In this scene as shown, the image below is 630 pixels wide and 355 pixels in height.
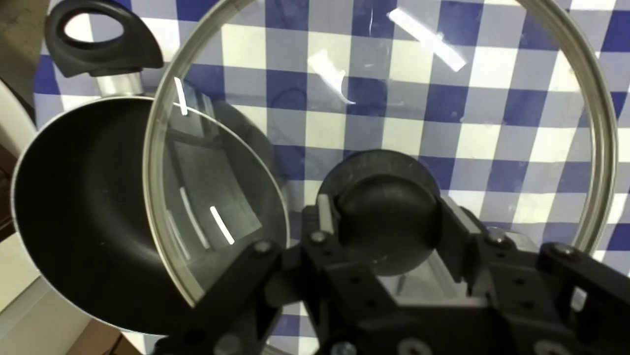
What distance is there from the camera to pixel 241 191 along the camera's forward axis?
0.211m

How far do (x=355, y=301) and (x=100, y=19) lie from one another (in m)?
0.399

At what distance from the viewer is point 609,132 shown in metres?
0.182

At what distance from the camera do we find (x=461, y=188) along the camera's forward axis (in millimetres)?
428

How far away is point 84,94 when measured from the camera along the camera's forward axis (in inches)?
15.11

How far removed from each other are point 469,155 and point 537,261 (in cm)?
31.4

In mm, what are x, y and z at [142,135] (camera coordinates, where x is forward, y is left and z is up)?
(396, 190, 48)

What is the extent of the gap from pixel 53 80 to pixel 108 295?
0.235 meters

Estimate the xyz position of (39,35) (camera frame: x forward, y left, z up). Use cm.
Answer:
(102.3, 78.3, 40.6)

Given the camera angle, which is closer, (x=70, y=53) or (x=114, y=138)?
(x=70, y=53)

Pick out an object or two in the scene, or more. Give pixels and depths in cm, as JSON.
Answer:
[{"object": "pot", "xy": [83, 212], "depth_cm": 40.2}, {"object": "lid", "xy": [363, 118], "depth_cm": 39.7}]

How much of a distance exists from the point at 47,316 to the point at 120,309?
3.246 feet

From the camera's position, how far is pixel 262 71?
0.380 metres

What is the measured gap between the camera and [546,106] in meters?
0.392

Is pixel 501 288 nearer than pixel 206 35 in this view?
Yes

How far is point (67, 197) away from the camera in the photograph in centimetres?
37.7

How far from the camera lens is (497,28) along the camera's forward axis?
0.364 metres

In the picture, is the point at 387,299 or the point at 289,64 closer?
the point at 387,299
